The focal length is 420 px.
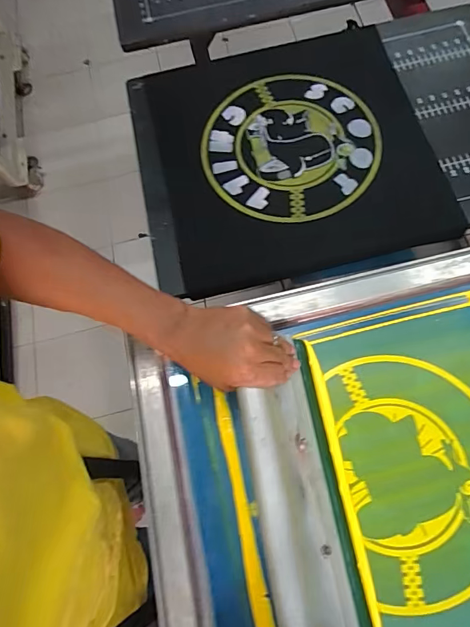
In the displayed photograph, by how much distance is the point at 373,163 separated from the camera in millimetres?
599

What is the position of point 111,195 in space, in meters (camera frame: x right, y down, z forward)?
(-0.499, -0.503, 1.868)

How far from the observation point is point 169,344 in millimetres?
419

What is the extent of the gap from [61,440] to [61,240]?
0.193 meters

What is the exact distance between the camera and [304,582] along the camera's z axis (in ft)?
1.182

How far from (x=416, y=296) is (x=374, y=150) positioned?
9.33 inches

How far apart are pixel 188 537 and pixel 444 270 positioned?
42.8 centimetres

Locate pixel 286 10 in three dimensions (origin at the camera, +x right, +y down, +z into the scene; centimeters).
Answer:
(10.0, -54.0, 74.8)

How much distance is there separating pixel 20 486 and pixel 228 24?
2.585 ft

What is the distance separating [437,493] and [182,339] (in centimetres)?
32.5

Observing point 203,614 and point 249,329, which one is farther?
point 203,614

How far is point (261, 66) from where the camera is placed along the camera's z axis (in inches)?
29.10

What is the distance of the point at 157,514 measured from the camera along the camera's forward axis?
47.2 cm

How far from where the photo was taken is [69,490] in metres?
0.362

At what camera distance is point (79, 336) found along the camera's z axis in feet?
5.156

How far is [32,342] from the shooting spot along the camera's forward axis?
5.084ft

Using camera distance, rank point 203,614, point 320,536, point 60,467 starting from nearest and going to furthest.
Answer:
point 60,467 < point 320,536 < point 203,614

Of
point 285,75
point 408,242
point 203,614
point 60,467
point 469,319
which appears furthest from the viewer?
point 285,75

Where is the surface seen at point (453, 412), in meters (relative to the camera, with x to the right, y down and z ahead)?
(0.259, 0.115, 0.467)

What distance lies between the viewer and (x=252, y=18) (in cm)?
75.5

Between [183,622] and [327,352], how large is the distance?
31.9 centimetres

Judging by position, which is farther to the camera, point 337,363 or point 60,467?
point 337,363

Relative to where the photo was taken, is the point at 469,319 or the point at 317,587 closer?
the point at 317,587
